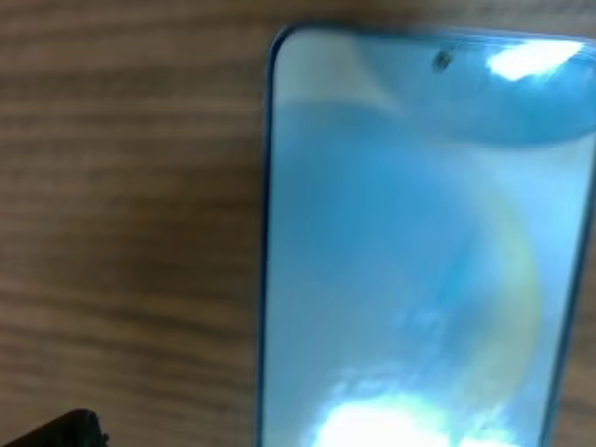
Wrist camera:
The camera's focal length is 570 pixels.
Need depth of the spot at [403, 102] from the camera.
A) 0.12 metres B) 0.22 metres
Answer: A
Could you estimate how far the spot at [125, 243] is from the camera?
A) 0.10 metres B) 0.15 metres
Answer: B
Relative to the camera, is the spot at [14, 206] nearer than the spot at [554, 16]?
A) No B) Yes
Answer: A
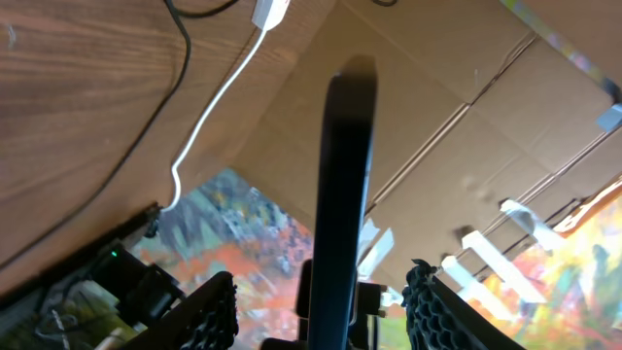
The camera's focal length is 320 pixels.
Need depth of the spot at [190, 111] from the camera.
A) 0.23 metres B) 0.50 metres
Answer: B
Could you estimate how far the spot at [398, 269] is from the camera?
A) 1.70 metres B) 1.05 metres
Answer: B
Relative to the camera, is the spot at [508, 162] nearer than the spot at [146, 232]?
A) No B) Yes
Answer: A
